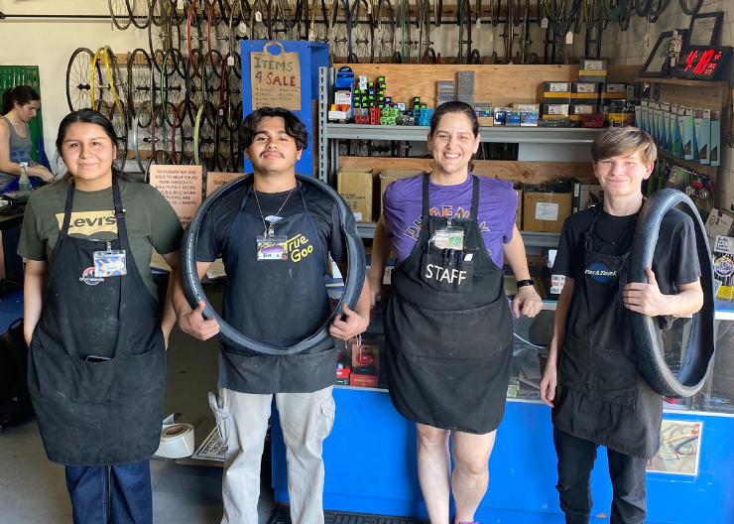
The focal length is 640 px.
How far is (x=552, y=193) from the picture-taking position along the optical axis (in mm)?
4316

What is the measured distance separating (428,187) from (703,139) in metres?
1.73

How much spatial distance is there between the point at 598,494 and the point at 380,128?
2.81 metres

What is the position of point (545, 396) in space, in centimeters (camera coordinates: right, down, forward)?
(60, 45, 215)

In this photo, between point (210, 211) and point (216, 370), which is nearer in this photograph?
point (210, 211)

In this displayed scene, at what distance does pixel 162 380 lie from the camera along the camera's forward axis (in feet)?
7.25

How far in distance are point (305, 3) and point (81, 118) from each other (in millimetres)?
4655

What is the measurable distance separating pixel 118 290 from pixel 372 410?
3.52 ft

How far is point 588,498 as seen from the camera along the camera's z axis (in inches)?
85.3

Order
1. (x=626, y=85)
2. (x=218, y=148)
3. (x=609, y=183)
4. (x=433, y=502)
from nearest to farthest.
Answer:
1. (x=609, y=183)
2. (x=433, y=502)
3. (x=626, y=85)
4. (x=218, y=148)

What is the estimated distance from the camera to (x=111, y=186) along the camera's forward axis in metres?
2.07

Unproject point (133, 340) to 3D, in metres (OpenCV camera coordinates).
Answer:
(-0.76, 0.26, 2.09)

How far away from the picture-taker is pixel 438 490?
7.66 feet

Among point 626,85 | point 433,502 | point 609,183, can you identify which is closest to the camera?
point 609,183

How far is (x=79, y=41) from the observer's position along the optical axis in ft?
23.5

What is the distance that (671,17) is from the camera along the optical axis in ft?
13.2

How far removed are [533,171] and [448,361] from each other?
9.44ft

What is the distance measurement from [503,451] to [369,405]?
1.79 feet

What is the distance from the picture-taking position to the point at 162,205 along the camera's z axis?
2111mm

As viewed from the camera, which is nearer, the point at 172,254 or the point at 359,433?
the point at 172,254

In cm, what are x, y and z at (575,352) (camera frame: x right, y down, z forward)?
(66, 29, 203)

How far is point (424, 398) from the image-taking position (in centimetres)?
216

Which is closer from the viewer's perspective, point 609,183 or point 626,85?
point 609,183
